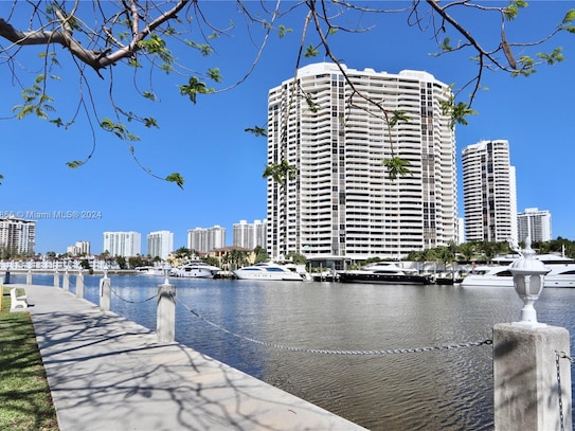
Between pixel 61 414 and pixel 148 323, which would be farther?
pixel 148 323

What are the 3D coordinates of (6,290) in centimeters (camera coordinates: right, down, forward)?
(-1476, 396, 2292)

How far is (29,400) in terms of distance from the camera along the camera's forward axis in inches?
199

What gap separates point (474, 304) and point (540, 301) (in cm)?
852

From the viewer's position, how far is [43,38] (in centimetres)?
486

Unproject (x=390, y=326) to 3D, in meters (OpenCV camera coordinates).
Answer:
(4.36, 4.70, 17.72)

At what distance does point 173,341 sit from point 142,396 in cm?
386

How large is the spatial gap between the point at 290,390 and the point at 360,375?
1.94 meters

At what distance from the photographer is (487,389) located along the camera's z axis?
8.19 m

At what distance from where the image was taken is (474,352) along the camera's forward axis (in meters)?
11.7

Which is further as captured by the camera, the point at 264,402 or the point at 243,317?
the point at 243,317

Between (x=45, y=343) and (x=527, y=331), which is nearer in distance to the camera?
(x=527, y=331)

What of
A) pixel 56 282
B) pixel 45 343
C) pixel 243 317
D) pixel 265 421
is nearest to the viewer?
pixel 265 421

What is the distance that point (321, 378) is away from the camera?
860 cm

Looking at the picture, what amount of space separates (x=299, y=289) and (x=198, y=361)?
49854 millimetres

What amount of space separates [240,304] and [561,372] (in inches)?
1078

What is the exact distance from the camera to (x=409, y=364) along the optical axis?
399 inches

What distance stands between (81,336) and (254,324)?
9.35 m

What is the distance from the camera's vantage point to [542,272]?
3.09 meters

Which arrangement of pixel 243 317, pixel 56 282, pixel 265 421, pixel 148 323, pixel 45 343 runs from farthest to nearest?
pixel 56 282 > pixel 243 317 > pixel 148 323 > pixel 45 343 > pixel 265 421

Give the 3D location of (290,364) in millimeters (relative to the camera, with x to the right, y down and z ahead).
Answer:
(80, 3443, 9755)

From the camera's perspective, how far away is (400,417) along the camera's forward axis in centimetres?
649

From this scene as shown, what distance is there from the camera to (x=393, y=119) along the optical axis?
4.50 meters
